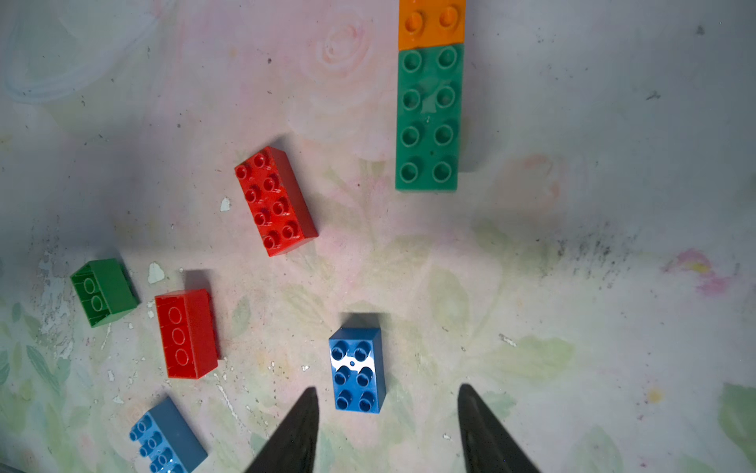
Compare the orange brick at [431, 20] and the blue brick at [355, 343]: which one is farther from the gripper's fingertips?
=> the orange brick
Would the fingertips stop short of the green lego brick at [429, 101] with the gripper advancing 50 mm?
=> yes
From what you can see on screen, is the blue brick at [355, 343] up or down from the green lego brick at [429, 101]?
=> down
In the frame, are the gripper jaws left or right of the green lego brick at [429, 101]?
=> left
